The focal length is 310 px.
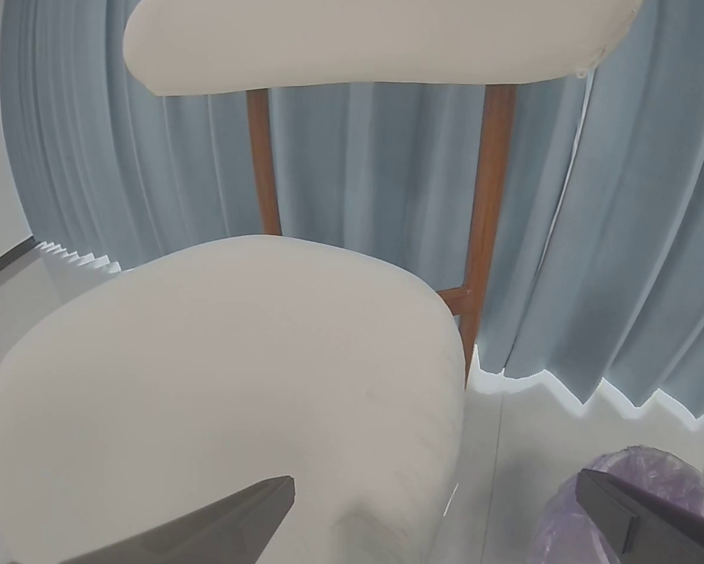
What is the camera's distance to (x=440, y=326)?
0.23 metres

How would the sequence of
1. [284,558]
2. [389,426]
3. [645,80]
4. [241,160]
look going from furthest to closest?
[241,160]
[645,80]
[389,426]
[284,558]

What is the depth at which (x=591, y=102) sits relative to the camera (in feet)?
1.14

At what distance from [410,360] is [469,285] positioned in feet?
0.58

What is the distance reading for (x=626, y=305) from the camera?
1.426 feet

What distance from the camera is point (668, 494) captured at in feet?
0.69

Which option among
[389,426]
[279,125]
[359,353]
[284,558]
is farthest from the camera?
[279,125]

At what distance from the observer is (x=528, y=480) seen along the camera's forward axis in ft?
1.49

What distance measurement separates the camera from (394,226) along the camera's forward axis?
0.68 m

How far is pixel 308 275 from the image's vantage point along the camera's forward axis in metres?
0.29

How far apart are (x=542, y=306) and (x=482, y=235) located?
36.5cm

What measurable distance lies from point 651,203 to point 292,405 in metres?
0.63

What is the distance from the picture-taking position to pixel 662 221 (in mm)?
349

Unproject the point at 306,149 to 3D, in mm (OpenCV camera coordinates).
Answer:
(-107, -287, 664)

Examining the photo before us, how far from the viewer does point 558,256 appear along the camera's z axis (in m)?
0.48

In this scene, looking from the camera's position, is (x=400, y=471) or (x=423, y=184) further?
(x=423, y=184)

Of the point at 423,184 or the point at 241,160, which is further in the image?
the point at 241,160

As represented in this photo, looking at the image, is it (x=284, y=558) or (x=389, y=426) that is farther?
(x=389, y=426)

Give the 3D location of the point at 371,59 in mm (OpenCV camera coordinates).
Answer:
(7, -192, 239)

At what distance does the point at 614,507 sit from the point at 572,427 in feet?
2.34

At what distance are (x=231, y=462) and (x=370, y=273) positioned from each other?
0.664 feet

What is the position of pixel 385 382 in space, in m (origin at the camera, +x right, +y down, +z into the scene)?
(0.019, 0.059, 0.173)

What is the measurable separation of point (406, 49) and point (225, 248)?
271mm
